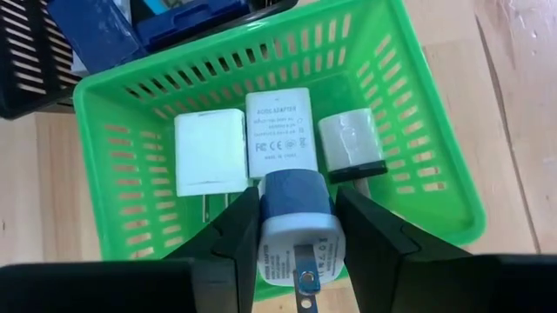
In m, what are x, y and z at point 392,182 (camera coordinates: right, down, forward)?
(0.062, 0.015, 0.153)

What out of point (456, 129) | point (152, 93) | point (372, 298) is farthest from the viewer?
point (456, 129)

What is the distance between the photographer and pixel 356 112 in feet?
0.46

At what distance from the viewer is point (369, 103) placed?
0.16 m

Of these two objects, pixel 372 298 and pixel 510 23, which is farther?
pixel 510 23

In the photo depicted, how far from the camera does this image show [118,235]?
0.12m

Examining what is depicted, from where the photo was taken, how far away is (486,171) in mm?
161

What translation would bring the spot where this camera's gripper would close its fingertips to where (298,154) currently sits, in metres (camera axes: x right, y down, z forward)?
(0.000, -0.018, 0.035)

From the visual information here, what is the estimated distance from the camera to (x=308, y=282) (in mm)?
83

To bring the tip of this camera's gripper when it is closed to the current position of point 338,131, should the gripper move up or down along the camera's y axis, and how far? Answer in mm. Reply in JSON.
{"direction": "up", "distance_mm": 30}

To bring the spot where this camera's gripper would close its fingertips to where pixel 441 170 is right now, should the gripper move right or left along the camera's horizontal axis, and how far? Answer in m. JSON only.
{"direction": "right", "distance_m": 0.057}

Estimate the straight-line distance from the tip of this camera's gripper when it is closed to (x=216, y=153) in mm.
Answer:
59

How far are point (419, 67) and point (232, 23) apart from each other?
0.280ft

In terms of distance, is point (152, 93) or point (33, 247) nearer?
point (152, 93)

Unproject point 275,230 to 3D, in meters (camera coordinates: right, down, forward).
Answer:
(-0.001, 0.023, 0.085)

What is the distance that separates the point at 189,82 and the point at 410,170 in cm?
11.9

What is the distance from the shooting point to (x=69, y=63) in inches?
7.10

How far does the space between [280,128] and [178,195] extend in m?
0.06

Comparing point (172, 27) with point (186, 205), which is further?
point (186, 205)

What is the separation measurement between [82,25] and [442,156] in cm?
19.8

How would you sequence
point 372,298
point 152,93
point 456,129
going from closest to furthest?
point 372,298 → point 152,93 → point 456,129

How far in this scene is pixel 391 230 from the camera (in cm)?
7.0

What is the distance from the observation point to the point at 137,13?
0.19 meters

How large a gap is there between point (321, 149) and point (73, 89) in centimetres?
12.9

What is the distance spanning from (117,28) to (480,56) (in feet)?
0.70

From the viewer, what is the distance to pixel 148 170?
0.16 m

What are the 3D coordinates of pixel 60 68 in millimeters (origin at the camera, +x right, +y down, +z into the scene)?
(-133, -53, 172)
